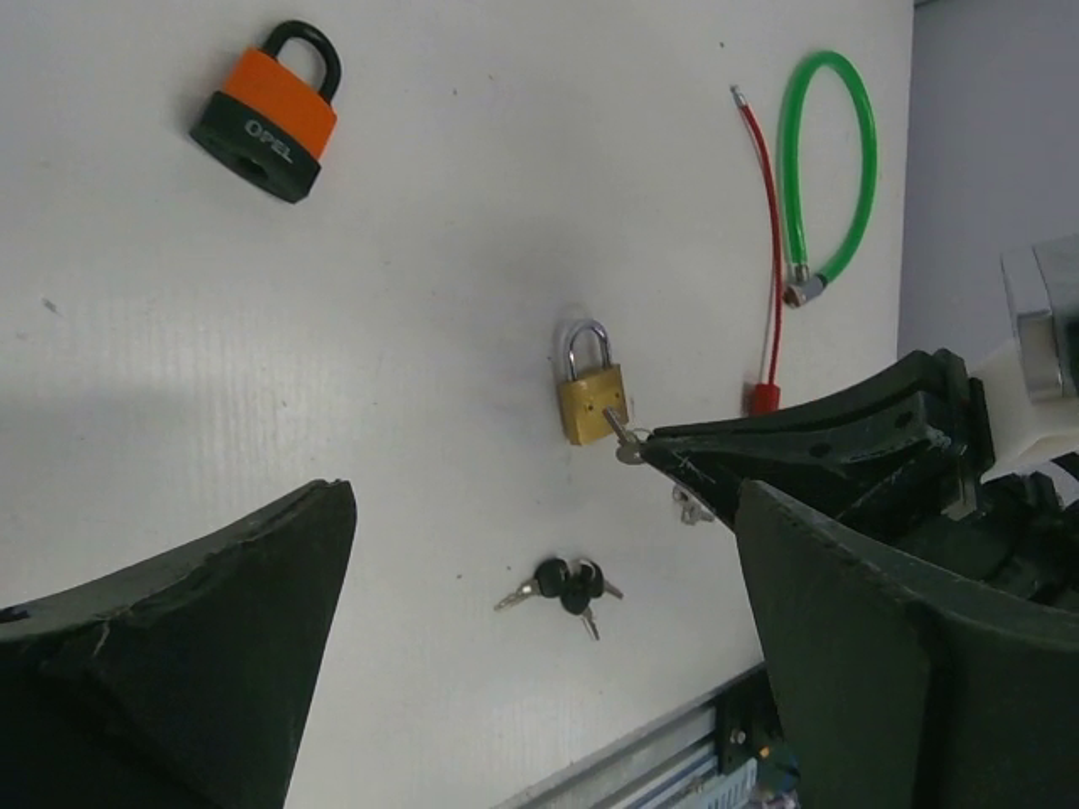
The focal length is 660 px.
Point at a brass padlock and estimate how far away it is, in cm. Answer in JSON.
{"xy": [585, 395], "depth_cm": 39.1}
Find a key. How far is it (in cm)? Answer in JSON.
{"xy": [548, 580], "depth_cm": 39.2}
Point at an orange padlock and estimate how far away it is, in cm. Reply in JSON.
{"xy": [267, 122], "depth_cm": 24.9}
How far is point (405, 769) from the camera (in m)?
0.34
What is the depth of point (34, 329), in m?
0.22
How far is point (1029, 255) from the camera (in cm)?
21.4
